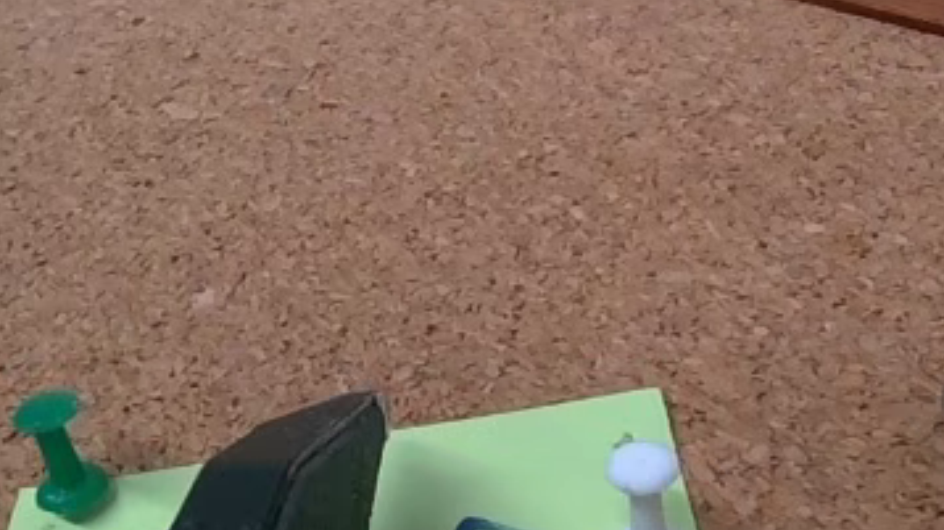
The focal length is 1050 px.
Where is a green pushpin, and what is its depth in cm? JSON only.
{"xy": [75, 489], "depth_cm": 11.3}
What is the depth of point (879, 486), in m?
0.106
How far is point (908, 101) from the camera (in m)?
0.147
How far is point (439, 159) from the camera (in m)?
0.151
